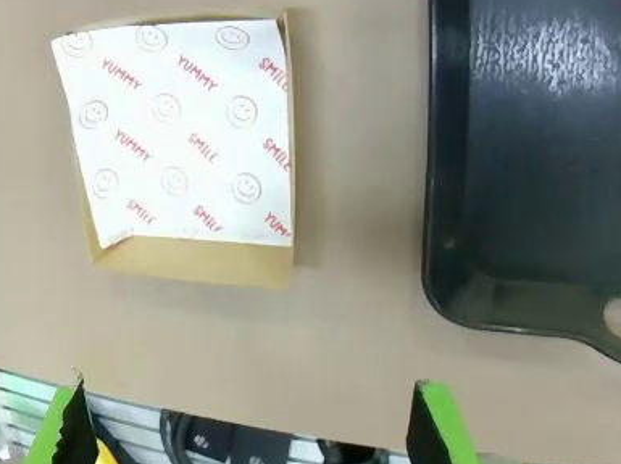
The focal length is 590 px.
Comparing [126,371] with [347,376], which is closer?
[347,376]

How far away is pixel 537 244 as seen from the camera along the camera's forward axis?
28.9 cm

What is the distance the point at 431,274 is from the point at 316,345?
0.313 ft

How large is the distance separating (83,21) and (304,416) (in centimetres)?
28.4

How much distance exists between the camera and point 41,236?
1.233ft

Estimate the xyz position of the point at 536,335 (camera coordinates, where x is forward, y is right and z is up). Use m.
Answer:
(0.283, 0.116, -0.052)

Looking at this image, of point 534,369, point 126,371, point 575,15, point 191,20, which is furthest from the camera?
point 126,371

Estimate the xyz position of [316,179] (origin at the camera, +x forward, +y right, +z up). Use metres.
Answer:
(0.315, 0.004, 0.028)

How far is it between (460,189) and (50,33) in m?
0.26

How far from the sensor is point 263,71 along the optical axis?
301mm

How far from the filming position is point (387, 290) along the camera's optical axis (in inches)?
12.79

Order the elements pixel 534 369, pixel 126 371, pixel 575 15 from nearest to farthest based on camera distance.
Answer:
1. pixel 575 15
2. pixel 534 369
3. pixel 126 371

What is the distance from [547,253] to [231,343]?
19.8cm

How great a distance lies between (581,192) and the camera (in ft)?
0.91

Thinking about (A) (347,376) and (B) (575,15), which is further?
(A) (347,376)

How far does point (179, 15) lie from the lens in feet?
0.99

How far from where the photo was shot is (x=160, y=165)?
0.34m

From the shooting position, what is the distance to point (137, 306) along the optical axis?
0.37m

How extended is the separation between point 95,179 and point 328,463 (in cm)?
33.4

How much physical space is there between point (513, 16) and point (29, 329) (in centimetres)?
39.0

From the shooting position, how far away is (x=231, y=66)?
0.993 feet

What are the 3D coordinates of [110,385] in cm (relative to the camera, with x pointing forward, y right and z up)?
(40.4, -14.6, -11.4)

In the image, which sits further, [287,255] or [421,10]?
[287,255]
